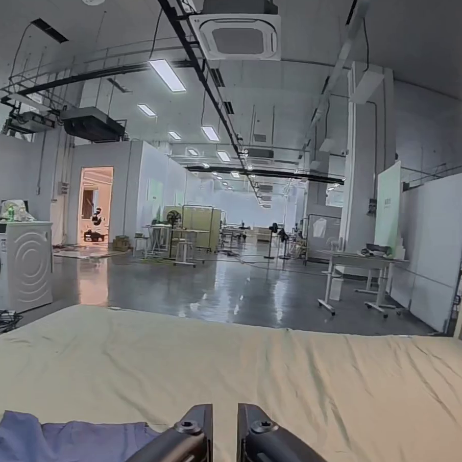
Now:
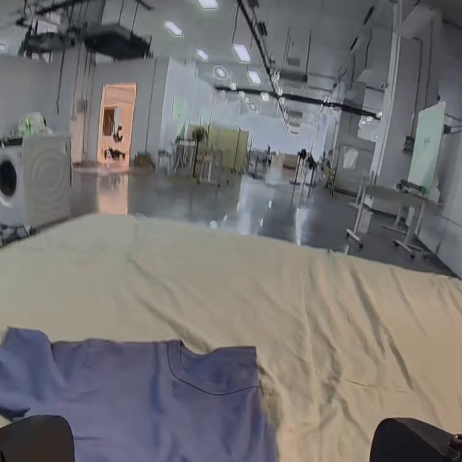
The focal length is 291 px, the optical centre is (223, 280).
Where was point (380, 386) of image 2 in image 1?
[319, 449]
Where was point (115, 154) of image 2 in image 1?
[94, 236]
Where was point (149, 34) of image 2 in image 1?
[124, 118]
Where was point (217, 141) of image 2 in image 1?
[191, 222]
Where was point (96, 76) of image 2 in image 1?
[75, 158]
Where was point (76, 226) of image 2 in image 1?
[57, 319]
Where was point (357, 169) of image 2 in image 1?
[326, 237]
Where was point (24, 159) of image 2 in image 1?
[7, 245]
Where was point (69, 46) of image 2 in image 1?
[50, 128]
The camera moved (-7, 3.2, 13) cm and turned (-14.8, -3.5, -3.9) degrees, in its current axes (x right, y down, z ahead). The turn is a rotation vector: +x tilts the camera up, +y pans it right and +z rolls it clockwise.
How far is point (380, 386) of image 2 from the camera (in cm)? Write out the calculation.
Match in image 1: (319, 449)
Lens distortion: too large to triangulate
Estimated depth ≈ 45.6 cm
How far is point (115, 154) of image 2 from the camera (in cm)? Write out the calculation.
Match in image 1: (94, 236)
Lens distortion: too large to triangulate
Estimated depth ≈ 676.0 cm
